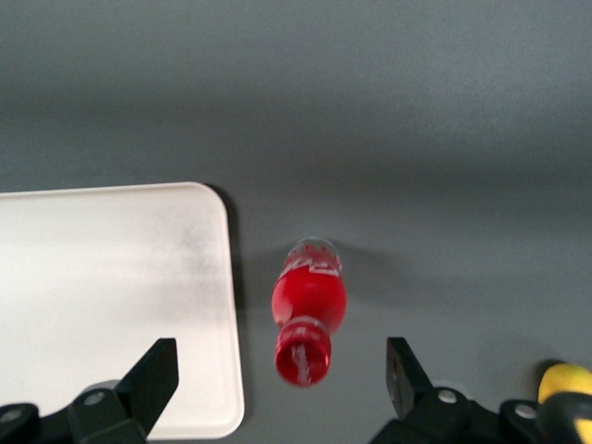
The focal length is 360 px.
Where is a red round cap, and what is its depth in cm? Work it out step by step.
Pixel: (302, 346)
Opposite edges: (302, 320), (302, 386)
Size in pixels = 386 - 320 = 66 px
Actual size ≈ 3.1 cm
Depth = focal length * actual size / size in pixels = 360 * 3.1 / 66 = 16.9 cm
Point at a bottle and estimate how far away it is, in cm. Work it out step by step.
Pixel: (309, 300)
Opposite edges: (272, 311), (344, 311)
Size in pixels = 344 - 272 = 72 px
Actual size ≈ 4.7 cm
Depth = focal length * actual size / size in pixels = 360 * 4.7 / 72 = 23.5 cm
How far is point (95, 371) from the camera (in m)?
0.367
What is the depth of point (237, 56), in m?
0.317
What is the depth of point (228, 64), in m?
0.318
